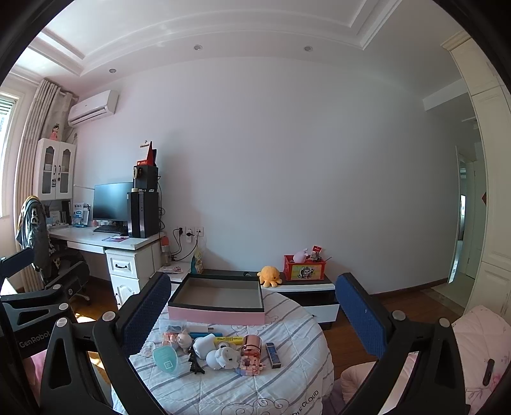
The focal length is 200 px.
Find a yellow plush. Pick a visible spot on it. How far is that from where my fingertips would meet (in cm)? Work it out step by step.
Where the fingertips would meet: pixel (253, 273), depth ≈ 12.9 cm
Yellow plush: pixel (270, 275), depth ≈ 144.9 cm
Ahead = object depth - fingertip depth = 144.9 - 12.9 = 132.0 cm
Right of the fingertips ≈ 13.9 cm
Down from the fingertips ≈ 38.9 cm
Total distance = sqrt(ahead^2 + right^2 + down^2) = sqrt(132.0^2 + 13.9^2 + 38.9^2) = 138.3 cm
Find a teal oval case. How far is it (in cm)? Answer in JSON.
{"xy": [166, 361], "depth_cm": 29.1}
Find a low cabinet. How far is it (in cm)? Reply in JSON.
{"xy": [307, 287], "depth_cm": 140.6}
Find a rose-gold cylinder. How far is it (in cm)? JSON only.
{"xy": [251, 344], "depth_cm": 38.0}
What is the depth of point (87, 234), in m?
1.36
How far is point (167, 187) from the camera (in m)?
1.68
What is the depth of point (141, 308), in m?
0.08
